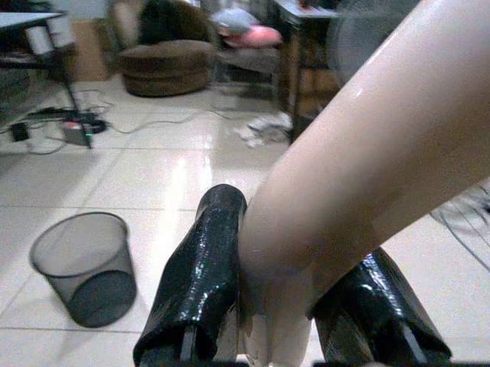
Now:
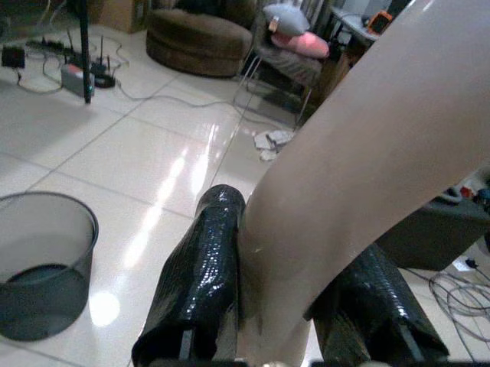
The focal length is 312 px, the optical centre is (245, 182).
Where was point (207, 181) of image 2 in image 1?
[207, 180]
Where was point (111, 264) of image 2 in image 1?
[148, 262]
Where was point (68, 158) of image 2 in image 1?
[89, 195]
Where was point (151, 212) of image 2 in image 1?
[170, 215]
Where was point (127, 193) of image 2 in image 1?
[144, 206]
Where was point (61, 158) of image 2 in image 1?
[84, 197]
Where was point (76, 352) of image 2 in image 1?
[142, 329]
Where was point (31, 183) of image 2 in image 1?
hidden
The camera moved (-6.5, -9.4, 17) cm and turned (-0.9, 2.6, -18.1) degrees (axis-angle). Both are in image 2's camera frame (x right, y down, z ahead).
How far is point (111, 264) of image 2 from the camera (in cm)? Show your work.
Same point in image 1: (148, 262)
Lens distortion: small
Corrected for the turn = (148, 262) rotated by (0.9, -2.6, 18.1) degrees = (113, 221)
Shift in y = 221 - 264 = -43 px
Pixels from centre = 221 - 182 = 39 px
Depth = (focal length * move down - pixels from centre * move ahead) / shift = (312 * (-9.4) - 39 * 17) / (-43) = (-2932.8 - 663) / (-43) = -3595.8 / (-43) = 83.6 cm
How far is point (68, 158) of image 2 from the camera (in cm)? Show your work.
Same point in image 1: (89, 195)
Lens distortion: small
Corrected for the turn = (89, 195) rotated by (0.9, -2.6, 18.1) degrees = (76, 138)
Shift in y = 138 - 158 = -20 px
Pixels from centre = 138 - 182 = -44 px
Depth = (focal length * move down - pixels from centre * move ahead) / shift = (312 * (-9.4) - (-44) * 17) / (-20) = (-2932.8 - (-748)) / (-20) = -2184.8 / (-20) = 109.2 cm
